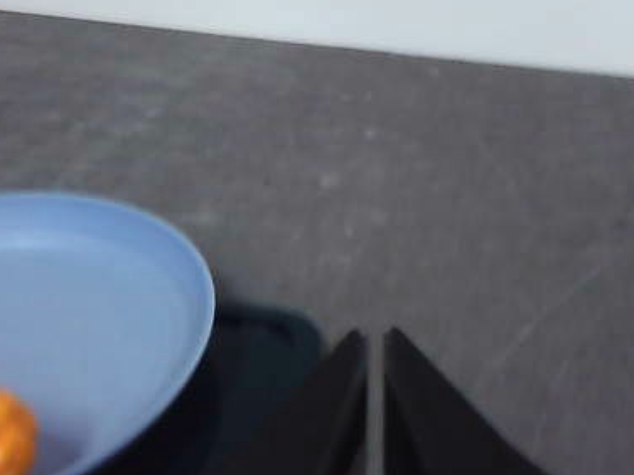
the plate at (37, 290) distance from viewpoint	37.7 centimeters
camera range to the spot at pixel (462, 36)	69.3 centimeters
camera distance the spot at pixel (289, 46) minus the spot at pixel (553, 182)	21.8 centimeters
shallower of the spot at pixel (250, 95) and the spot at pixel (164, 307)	The spot at pixel (164, 307)
